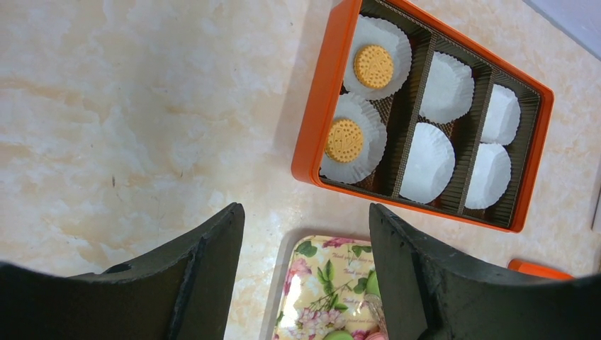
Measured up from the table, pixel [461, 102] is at 2 cm.
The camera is 31 cm above the table.
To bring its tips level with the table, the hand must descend 17 cm.
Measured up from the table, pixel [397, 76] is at 2 cm.
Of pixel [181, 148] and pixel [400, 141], pixel [181, 148] is lower.
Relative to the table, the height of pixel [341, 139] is 2 cm.
